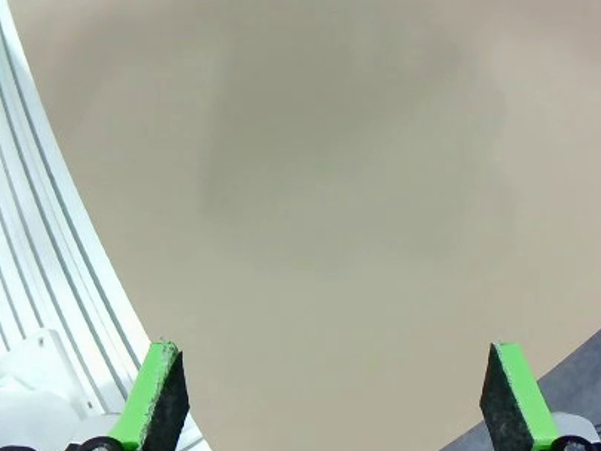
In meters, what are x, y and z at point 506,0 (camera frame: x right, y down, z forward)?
(0.187, -0.205, 0.434)

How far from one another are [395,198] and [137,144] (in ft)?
0.740

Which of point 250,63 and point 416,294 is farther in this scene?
point 250,63

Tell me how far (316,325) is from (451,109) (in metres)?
0.202

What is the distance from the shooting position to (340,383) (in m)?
0.371

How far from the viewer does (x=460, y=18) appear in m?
0.435

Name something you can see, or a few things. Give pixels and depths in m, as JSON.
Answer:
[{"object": "bare table", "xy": [359, 150], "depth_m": 0.416}]

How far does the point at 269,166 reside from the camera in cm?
42.5

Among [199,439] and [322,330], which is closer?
[322,330]

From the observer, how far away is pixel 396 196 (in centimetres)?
40.2

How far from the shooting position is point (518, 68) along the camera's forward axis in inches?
16.31

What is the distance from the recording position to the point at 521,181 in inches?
15.31

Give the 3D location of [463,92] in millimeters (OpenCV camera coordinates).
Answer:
(133, -109, 416)

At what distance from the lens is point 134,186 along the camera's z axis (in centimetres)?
44.0

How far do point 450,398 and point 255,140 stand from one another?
9.88 inches

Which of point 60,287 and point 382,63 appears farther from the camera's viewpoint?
point 60,287

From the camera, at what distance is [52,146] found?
2.118 ft

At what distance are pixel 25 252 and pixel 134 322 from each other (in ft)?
0.603
